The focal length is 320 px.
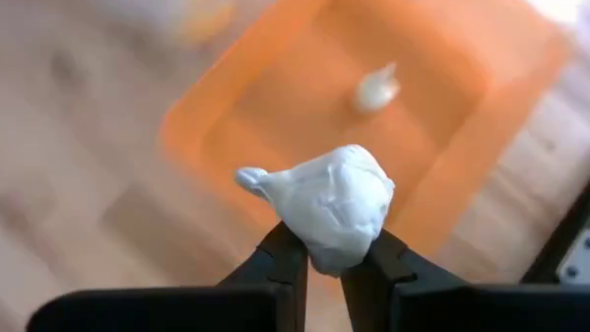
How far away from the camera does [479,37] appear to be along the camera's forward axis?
306 millimetres

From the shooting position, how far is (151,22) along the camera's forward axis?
26.6 cm

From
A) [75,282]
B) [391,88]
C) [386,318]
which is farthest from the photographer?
[391,88]

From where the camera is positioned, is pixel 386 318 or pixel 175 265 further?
pixel 175 265

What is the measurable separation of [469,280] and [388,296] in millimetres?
269

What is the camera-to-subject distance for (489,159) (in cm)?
29.2

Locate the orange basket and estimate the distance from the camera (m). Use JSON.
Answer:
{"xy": [489, 136], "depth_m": 0.294}

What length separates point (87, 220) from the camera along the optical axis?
0.245m

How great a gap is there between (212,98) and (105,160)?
0.097 m

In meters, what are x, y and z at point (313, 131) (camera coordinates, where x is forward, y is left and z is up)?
(0.274, -0.016, 0.030)

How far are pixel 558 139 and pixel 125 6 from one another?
415 millimetres

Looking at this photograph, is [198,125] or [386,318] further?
[198,125]

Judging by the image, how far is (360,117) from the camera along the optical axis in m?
0.281

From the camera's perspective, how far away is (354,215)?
77 millimetres

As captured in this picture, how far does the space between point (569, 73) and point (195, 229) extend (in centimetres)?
38.9

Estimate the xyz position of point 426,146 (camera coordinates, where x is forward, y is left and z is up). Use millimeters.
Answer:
(287, -120, 18)

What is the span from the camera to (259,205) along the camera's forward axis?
263 millimetres

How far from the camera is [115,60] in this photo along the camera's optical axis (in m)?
0.259
